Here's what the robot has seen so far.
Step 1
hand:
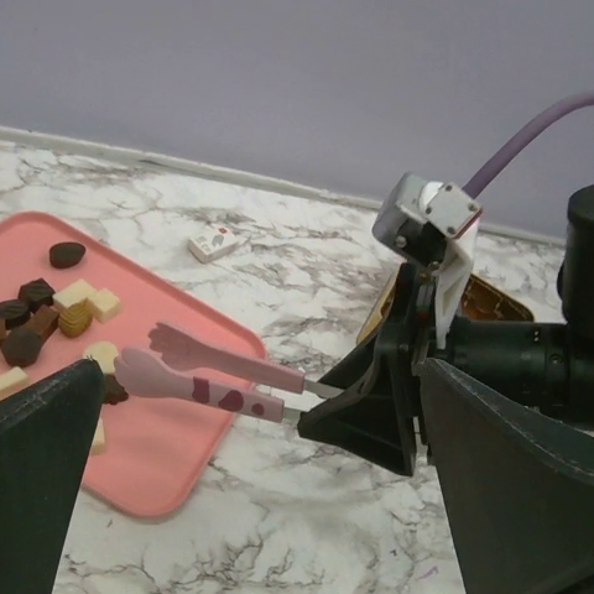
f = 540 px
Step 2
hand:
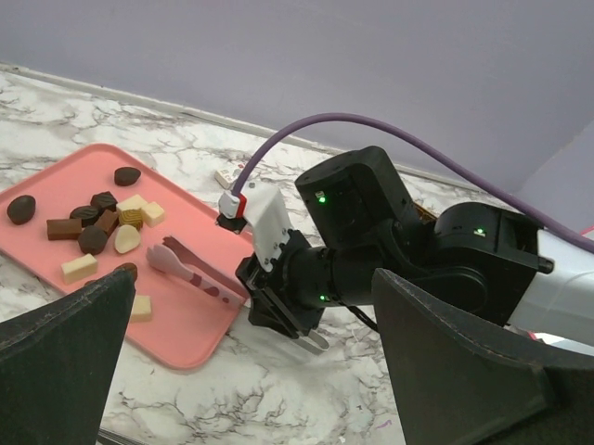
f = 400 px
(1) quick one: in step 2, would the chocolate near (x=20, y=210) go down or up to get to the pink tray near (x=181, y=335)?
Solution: down
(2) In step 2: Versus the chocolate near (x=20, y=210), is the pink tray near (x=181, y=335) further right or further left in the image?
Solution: right
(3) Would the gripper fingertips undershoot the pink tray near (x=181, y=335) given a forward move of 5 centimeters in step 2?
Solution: yes
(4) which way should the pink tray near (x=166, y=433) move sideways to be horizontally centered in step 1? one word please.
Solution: right
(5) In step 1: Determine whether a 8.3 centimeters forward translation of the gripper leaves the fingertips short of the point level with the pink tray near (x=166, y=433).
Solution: yes
